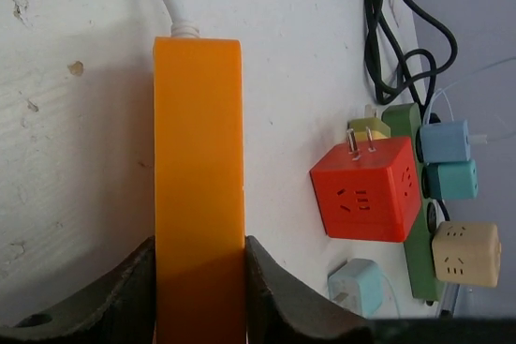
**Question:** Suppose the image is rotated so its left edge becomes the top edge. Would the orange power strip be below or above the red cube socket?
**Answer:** above

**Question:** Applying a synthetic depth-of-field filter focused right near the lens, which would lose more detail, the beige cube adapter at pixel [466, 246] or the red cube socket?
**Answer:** the beige cube adapter

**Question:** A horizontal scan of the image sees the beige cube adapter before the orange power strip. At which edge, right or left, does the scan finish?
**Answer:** left

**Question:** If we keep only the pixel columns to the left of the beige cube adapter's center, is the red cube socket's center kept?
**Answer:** yes

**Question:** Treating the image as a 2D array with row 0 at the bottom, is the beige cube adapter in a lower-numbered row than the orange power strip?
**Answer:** yes

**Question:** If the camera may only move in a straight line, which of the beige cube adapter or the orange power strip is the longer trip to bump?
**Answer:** the beige cube adapter

